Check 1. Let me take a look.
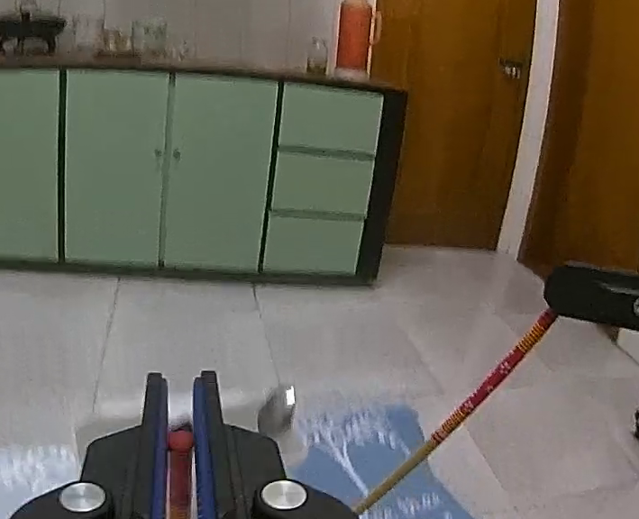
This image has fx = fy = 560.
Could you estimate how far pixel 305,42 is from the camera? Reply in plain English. Relative to the camera, pixel 305,42 sits at a depth of 2.3 m.
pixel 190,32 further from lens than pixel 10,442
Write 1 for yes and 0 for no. 1
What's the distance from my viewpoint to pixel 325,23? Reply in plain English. Pixel 325,23 appears at a camera distance of 2.3 m.
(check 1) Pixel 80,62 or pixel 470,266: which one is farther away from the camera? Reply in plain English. Of pixel 80,62 and pixel 470,266, the more remote from the camera is pixel 470,266.
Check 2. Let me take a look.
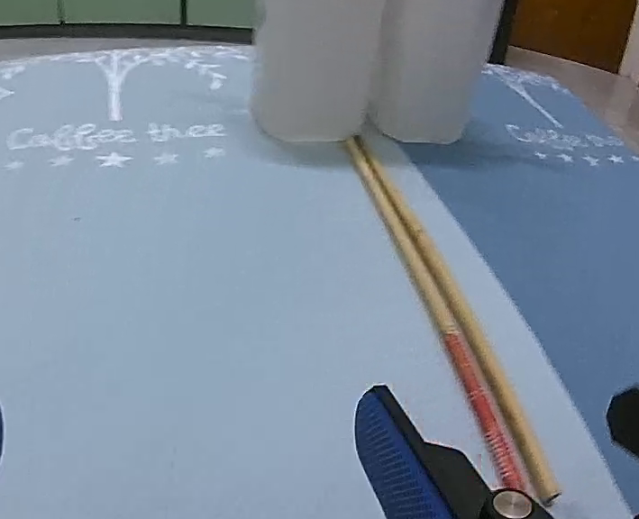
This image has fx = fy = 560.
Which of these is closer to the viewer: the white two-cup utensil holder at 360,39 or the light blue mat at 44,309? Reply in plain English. Out of the white two-cup utensil holder at 360,39 and the light blue mat at 44,309, closest to the camera is the light blue mat.
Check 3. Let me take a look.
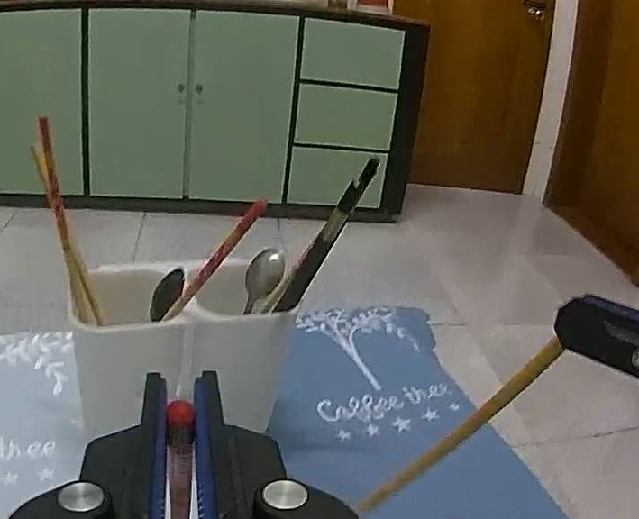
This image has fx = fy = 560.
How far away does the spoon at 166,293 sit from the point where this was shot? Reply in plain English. From where the picture was taken, the spoon at 166,293 is about 0.4 m away.
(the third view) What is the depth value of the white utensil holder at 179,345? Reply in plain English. Relative to the camera, the white utensil holder at 179,345 sits at a depth of 0.3 m.
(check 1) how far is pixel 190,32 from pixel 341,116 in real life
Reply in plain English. From pixel 341,116 to pixel 190,32 it is 0.8 m.
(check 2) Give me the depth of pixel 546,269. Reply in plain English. Seen from the camera, pixel 546,269 lies at a depth of 0.3 m.
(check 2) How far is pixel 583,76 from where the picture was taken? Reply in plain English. The depth of pixel 583,76 is 2.3 m.
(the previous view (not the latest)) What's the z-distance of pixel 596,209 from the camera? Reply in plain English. Pixel 596,209 is at a depth of 0.3 m.
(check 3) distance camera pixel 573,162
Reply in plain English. The camera sees pixel 573,162 at a depth of 2.7 m.
